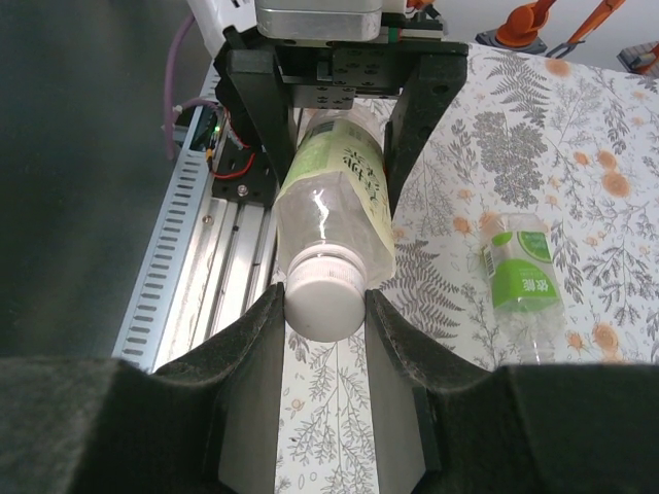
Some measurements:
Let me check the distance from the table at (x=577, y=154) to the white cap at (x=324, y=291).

22.1 inches.

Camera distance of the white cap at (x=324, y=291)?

5.3 inches.

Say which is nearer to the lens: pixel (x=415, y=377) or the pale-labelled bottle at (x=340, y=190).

Pixel (x=415, y=377).

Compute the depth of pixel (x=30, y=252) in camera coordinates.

16.1 inches.

